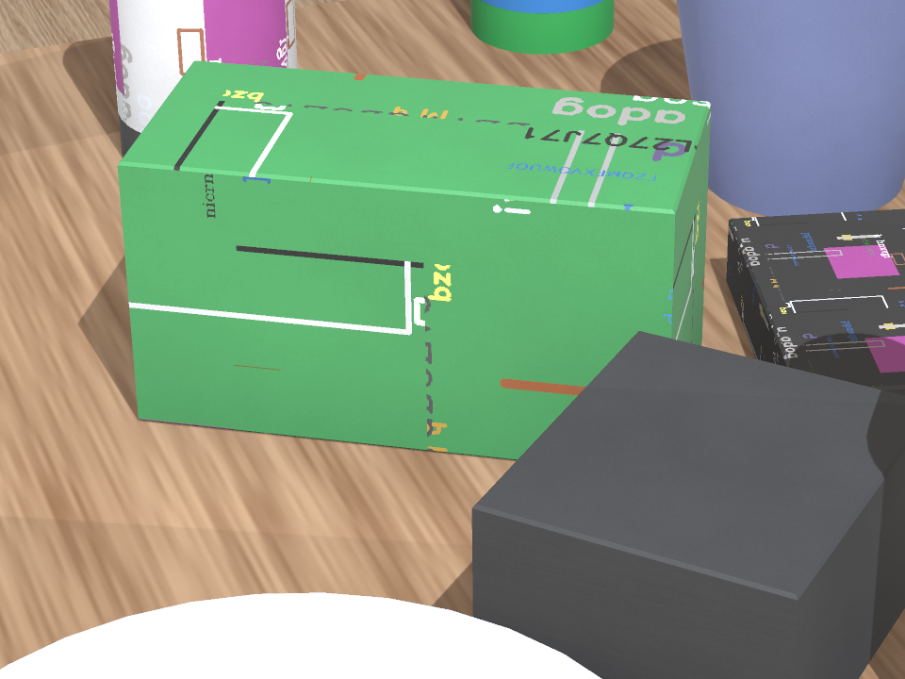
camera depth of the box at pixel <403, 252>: 0.671 m
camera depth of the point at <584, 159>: 0.674 m
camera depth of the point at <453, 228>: 0.664 m
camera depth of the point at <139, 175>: 0.676 m
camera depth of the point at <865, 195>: 0.807 m
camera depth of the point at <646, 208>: 0.651 m
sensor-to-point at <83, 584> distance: 0.649 m
